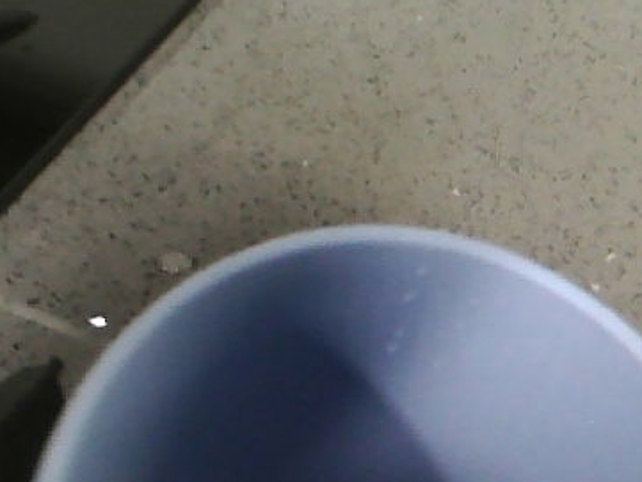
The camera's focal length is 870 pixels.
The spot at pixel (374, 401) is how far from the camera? About 5.3 in.
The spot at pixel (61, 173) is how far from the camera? About 10.3 in.
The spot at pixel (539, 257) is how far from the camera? About 10.5 in.
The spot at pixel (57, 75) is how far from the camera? About 11.1 in.
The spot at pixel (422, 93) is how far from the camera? About 11.9 in.
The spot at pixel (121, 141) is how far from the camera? About 10.8 in.
